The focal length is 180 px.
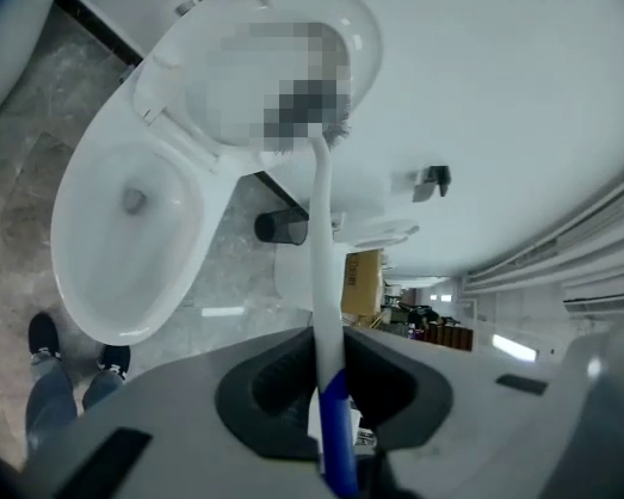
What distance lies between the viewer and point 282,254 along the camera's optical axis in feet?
4.08

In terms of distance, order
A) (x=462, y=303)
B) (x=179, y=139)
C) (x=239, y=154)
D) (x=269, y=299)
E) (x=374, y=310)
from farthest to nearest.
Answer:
(x=462, y=303) > (x=374, y=310) > (x=269, y=299) > (x=239, y=154) > (x=179, y=139)

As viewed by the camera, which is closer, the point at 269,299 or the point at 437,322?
the point at 269,299

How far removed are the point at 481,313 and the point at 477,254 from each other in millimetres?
1679

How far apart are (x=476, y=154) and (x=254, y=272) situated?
139.9 cm

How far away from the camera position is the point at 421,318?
11.715 ft

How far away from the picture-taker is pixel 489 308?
236.5 cm

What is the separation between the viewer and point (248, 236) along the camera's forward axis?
1062mm

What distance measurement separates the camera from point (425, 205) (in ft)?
3.73

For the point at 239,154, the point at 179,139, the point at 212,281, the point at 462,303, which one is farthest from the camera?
the point at 462,303

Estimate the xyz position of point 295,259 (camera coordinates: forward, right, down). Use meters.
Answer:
(1.186, -0.110, 0.067)

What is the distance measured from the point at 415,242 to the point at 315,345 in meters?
2.12

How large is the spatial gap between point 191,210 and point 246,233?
0.59 meters

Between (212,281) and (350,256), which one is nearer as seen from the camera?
(212,281)

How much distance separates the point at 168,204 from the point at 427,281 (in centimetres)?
528.3

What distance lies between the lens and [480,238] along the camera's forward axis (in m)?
1.45

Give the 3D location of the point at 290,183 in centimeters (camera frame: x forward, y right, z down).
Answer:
(113.1, -14.5, -43.2)

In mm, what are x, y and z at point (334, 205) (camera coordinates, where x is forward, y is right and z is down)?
(1355, 174, -337)

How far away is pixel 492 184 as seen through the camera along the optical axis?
2.417 feet

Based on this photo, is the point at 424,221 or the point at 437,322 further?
the point at 437,322

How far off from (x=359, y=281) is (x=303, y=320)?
2.186ft

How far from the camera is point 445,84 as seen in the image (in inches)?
14.33

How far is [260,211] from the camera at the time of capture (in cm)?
114.1
